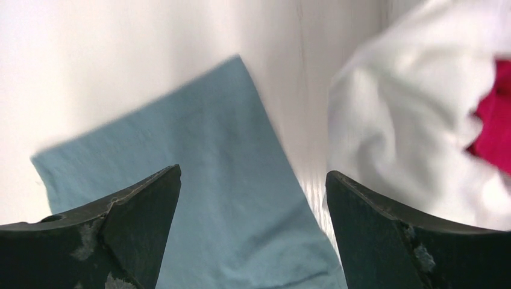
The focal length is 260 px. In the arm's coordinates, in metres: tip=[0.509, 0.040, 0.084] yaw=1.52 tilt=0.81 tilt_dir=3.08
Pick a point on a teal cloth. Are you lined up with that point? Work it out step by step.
Teal cloth: at (249, 243)
Spot straight below the gripper: (252, 160)
Error right in the image ≈ -0.003 m
Error up in the image ≈ -0.072 m
Image right, in the arm's axes = (cos(yaw), sin(yaw)) = (cos(1.52), sin(1.52)) = (0.051, 0.999)
Image up, in the arm's axes = (-sin(yaw), cos(yaw)) = (-0.999, 0.051)
Move = error right × image right + error up × image up = -0.003 × (0.051, 0.999) + (-0.072) × (-0.999, 0.051) = (0.072, -0.007) m
Goal = tip + move = (0.509, 0.040) + (0.072, -0.007) = (0.581, 0.033) m
Length of the move = √(0.072² + (-0.007)²) = 0.072 m
Lined up (within 0.02 m)? 0.072 ≥ 0.02, so no
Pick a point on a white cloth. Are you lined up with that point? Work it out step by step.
White cloth: at (412, 83)
Spot straight below the gripper: (252, 160)
Error right in the image ≈ 0.063 m
Error up in the image ≈ 0.044 m
Image right, in the arm's axes = (cos(yaw), sin(yaw)) = (cos(1.52), sin(1.52)) = (0.051, 0.999)
Image up, in the arm's axes = (-sin(yaw), cos(yaw)) = (-0.999, 0.051)
Move = error right × image right + error up × image up = 0.063 × (0.051, 0.999) + 0.044 × (-0.999, 0.051) = (-0.041, 0.065) m
Goal = tip + move = (0.509, 0.040) + (-0.041, 0.065) = (0.468, 0.105) m
Length of the move = √((-0.041)² + 0.065²) = 0.077 m
Lined up (within 0.02 m)? 0.077 ≥ 0.02, so no
